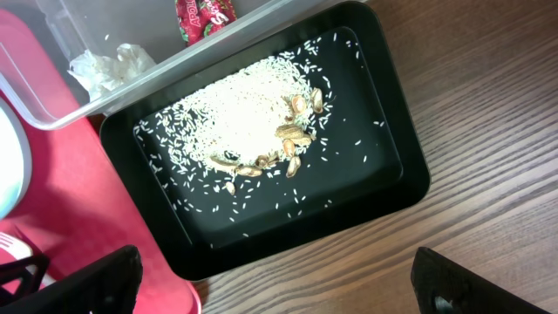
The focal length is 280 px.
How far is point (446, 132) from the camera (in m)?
0.279
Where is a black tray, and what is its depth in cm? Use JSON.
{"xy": [377, 187], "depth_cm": 29.5}
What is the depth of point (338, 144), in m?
0.287
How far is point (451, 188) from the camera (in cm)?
29.1
